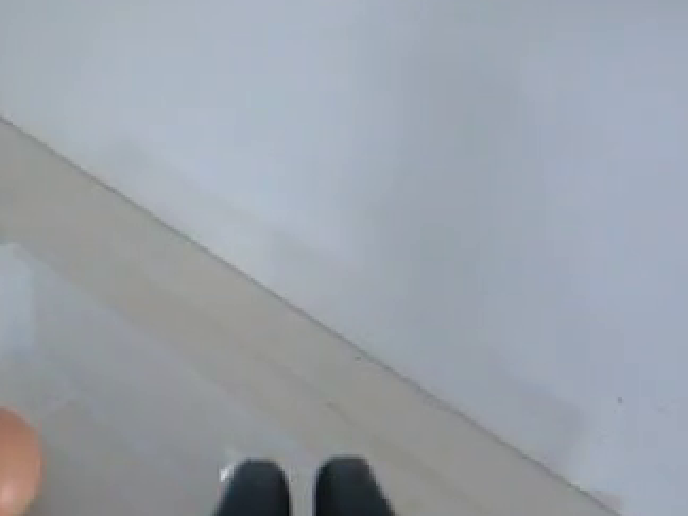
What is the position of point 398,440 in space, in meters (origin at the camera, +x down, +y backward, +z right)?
(0.100, -0.575, 0.030)

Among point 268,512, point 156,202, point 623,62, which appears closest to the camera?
point 268,512

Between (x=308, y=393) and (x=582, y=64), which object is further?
(x=308, y=393)

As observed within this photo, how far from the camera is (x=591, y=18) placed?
1.509 feet

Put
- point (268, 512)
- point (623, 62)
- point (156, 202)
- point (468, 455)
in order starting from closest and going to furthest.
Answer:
point (268, 512), point (623, 62), point (468, 455), point (156, 202)

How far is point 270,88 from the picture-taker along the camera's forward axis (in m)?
0.597

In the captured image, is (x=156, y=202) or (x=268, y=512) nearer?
(x=268, y=512)

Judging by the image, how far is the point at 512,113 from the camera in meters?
0.503

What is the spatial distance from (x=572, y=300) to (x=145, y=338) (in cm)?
21.0

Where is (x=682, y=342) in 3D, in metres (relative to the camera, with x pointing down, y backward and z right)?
(0.039, -0.491, 0.157)

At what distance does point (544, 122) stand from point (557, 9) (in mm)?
53

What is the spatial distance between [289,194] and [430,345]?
122 mm

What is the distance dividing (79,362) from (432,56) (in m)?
0.241

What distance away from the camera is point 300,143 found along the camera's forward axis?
0.598 m

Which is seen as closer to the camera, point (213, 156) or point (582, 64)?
point (582, 64)

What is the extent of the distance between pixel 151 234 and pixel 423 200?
0.226 m

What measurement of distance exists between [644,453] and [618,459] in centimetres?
1.6

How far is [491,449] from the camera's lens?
58.2 centimetres

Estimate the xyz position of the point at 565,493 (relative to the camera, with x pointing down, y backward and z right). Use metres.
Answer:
(0.126, -0.564, 0.118)

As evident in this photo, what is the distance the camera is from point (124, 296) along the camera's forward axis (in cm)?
64.2

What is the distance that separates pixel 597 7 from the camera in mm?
457

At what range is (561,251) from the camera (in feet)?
1.684

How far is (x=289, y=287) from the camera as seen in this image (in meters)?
0.649
